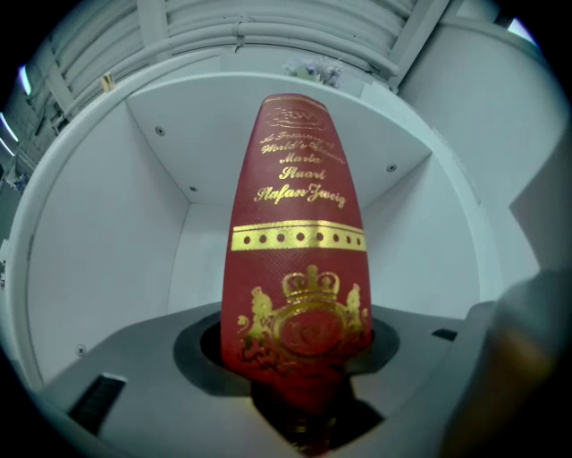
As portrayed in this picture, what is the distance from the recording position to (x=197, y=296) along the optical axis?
21.4 cm

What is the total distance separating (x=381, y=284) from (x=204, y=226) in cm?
35.9

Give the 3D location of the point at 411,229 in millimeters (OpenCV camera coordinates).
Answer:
(179, 1, 153)

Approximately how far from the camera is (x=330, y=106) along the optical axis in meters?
0.104

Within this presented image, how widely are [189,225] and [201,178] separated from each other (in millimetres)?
112

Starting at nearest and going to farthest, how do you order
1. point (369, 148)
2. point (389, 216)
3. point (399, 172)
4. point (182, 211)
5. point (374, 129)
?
point (374, 129), point (369, 148), point (399, 172), point (389, 216), point (182, 211)

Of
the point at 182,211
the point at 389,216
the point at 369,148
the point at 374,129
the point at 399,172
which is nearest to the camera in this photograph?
the point at 374,129

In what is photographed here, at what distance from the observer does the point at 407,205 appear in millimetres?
162

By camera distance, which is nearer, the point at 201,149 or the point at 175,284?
the point at 201,149

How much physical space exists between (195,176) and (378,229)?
0.341m

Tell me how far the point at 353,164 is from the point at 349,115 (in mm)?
71

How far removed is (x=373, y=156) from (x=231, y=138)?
0.186 meters

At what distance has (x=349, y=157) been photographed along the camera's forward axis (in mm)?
159

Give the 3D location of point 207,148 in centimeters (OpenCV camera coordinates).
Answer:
(-10.8, -11.0, 15.3)

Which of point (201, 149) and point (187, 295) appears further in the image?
point (187, 295)

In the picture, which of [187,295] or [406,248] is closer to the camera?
[406,248]

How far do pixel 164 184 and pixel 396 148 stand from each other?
350 millimetres

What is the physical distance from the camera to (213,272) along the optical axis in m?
0.236

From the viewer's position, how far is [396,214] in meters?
0.183

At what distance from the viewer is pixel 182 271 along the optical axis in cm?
22.2

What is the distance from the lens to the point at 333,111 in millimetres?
107

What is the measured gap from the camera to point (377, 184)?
0.199m

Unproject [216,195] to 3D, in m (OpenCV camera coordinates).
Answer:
(-0.141, -0.068, 0.249)
